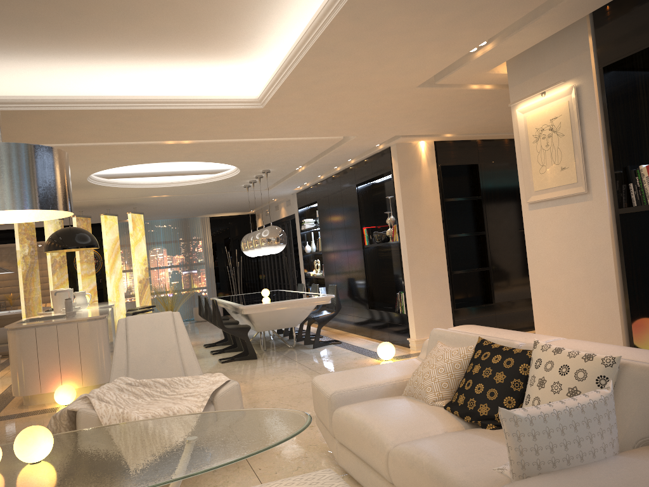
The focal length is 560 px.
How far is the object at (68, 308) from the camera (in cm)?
653.1
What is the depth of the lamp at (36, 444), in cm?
226.8
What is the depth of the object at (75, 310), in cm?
750.9
